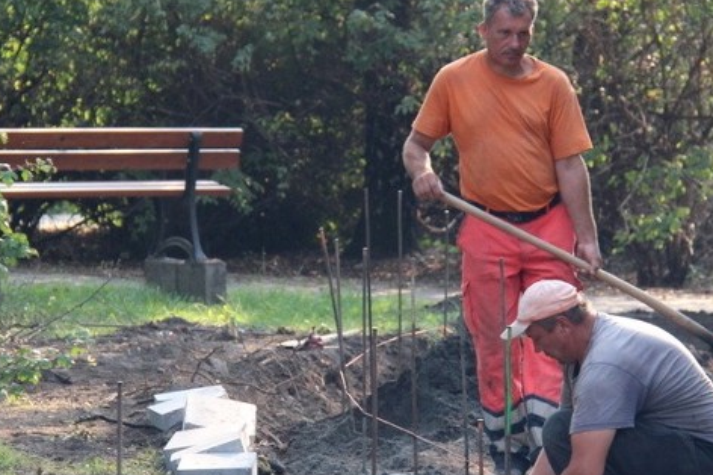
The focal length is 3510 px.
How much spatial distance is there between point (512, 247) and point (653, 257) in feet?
44.1

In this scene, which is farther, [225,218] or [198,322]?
[225,218]

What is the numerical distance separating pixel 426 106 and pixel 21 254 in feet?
17.4

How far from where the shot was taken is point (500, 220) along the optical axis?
13.1 metres

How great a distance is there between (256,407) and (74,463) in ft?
7.30

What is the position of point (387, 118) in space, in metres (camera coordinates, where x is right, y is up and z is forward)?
(0.25, 0.96, 28.52)

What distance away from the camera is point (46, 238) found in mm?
28890

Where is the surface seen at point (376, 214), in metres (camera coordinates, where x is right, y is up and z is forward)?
(0.17, 0.19, 29.01)

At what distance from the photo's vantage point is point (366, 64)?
2743cm

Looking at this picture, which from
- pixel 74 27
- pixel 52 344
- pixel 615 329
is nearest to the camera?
pixel 615 329

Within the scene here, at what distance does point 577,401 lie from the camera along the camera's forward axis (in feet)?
36.2

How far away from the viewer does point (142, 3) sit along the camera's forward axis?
26521 millimetres

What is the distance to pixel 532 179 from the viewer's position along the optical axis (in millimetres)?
13325

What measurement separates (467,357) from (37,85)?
11.7 meters

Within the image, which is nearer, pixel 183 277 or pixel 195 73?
pixel 183 277

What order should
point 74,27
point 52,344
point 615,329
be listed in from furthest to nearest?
point 74,27, point 52,344, point 615,329

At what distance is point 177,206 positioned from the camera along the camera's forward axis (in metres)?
28.0

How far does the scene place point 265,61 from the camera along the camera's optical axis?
28552 millimetres

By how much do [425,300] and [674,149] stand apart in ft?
10.8

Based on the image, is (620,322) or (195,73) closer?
(620,322)

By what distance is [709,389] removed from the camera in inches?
453

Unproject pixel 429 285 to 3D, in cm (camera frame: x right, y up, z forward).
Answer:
(55, -36, 2625)

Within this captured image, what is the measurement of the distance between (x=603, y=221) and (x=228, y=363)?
9578mm
